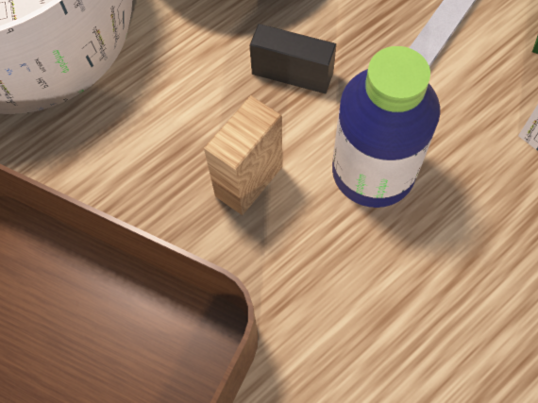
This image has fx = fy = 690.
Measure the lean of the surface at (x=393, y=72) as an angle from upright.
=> 90 degrees
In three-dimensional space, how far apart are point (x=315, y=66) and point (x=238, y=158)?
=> 100 millimetres
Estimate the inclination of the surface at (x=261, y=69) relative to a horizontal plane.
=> 90 degrees
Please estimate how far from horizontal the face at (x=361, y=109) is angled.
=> 58 degrees
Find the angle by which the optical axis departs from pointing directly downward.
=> 23 degrees
